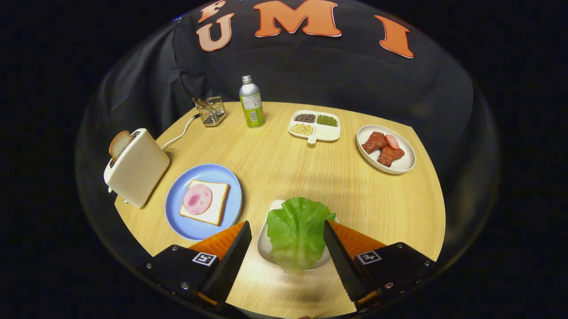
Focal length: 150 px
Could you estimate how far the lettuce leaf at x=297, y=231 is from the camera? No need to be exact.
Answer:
roughly 16 centimeters
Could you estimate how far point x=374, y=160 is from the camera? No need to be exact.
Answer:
roughly 31 centimeters
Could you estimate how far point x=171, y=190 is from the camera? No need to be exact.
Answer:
roughly 27 centimeters
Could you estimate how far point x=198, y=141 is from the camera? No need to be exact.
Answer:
roughly 45 centimeters
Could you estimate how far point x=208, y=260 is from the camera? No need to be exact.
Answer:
roughly 6 centimeters
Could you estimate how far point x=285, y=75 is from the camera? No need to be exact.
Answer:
roughly 54 centimeters
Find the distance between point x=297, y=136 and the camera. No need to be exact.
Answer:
roughly 43 centimeters
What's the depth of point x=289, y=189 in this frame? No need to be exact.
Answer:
roughly 31 centimeters
